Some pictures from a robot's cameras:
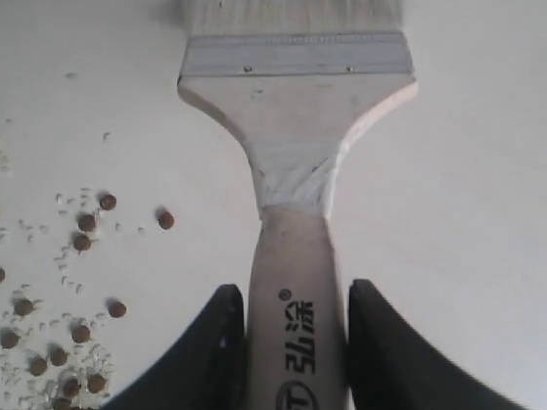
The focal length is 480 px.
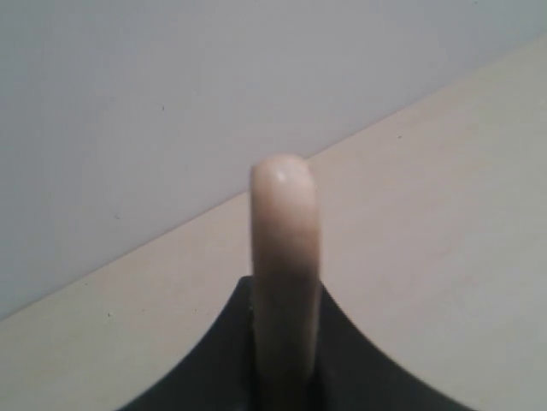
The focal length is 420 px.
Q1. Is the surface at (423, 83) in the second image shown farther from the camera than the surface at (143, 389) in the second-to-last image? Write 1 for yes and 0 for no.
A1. 1

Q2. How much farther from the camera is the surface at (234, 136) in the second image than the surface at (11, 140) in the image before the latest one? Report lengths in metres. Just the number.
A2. 0.200

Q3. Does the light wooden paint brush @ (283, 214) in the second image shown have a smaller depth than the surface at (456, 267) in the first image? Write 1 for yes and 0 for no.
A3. 1

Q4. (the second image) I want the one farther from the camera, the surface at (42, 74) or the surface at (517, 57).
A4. surface at (517, 57)

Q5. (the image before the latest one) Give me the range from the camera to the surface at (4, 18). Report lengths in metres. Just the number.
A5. 0.231

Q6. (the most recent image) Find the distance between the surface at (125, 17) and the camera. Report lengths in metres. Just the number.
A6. 0.346

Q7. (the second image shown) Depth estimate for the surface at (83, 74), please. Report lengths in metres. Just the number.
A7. 0.351

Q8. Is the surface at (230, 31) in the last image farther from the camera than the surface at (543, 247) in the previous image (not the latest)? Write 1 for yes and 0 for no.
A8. 1

